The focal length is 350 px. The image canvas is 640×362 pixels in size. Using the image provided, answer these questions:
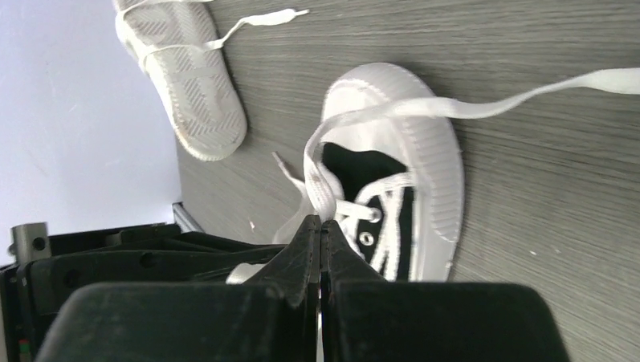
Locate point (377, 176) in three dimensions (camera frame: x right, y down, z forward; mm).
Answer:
(32, -3, 196)

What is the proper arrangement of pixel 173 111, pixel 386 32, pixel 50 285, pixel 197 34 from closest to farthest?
1. pixel 50 285
2. pixel 386 32
3. pixel 173 111
4. pixel 197 34

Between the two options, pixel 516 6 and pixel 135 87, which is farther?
pixel 135 87

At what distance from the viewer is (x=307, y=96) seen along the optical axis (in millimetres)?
302

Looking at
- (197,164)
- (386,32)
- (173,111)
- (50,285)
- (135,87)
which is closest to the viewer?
(50,285)

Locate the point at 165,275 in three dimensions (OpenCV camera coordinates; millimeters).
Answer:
(-77, 47, 174)

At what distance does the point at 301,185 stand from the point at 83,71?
527 millimetres

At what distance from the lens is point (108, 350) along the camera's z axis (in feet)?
0.10

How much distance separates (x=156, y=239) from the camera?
0.21 m

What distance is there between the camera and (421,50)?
203 mm

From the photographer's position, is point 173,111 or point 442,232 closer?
point 442,232

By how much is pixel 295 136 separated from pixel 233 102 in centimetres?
11.2

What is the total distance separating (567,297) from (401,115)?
0.12m

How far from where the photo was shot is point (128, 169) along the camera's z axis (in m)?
0.72

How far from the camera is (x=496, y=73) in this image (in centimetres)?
17.1

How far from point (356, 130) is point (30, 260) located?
168 mm

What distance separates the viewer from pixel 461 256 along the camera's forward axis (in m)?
0.21

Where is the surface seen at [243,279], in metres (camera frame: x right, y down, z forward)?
(-0.039, 0.051, 0.178)

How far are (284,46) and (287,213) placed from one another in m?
0.17

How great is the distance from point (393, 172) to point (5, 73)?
2.235 feet

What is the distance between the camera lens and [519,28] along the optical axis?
159 mm

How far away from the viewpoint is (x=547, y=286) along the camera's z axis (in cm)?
17.1

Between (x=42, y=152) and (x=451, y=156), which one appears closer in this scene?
(x=451, y=156)
